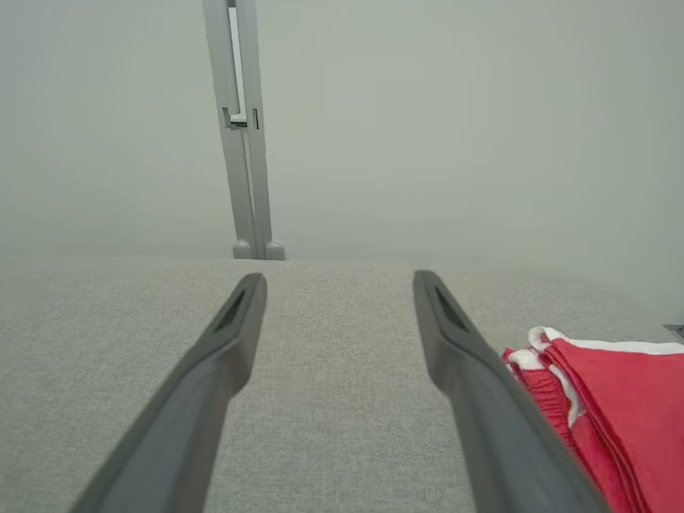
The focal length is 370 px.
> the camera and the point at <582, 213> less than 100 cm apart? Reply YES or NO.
YES
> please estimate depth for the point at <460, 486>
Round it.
approximately 23 cm
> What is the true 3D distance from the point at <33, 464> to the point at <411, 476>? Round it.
approximately 24 cm
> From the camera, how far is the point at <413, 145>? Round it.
approximately 66 cm
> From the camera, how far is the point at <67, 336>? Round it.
approximately 32 cm
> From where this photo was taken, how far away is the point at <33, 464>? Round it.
approximately 22 cm
